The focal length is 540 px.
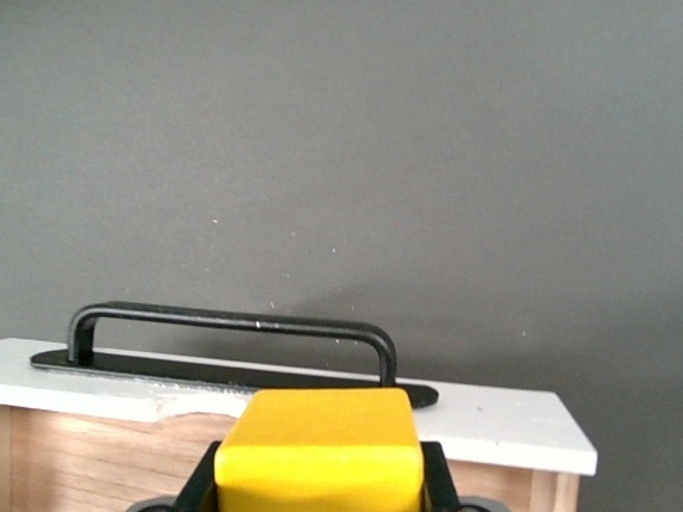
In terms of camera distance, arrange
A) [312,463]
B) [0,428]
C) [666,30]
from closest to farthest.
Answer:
[312,463]
[0,428]
[666,30]

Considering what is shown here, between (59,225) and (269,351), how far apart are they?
0.193 metres

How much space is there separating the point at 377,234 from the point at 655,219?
188 mm

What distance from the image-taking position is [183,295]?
1.367ft

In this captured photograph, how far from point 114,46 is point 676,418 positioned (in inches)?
19.14

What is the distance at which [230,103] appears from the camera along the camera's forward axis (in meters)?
0.401

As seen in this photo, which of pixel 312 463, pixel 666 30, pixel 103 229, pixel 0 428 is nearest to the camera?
pixel 312 463

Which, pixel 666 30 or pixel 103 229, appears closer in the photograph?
pixel 666 30

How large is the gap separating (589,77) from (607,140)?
4.4 cm

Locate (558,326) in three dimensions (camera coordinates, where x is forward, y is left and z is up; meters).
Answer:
(0.376, -0.153, -0.049)

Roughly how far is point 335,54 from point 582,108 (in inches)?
6.79

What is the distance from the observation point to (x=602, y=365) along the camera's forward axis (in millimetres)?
373

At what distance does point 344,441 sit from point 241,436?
1.00 inches

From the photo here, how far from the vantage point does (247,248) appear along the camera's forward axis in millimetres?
406

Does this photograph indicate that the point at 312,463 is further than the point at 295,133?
No

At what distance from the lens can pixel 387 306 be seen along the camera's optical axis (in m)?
0.393

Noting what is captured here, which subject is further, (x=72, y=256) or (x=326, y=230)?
(x=72, y=256)

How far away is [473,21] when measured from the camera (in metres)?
0.372

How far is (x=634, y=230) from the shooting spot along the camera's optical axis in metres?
0.365

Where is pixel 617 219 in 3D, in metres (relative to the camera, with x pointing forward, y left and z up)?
(0.366, -0.188, 0.025)

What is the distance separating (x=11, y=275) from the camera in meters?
0.437

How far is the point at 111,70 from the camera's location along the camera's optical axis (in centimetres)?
41.3

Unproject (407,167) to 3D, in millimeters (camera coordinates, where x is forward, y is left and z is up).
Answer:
(385, -46, 62)
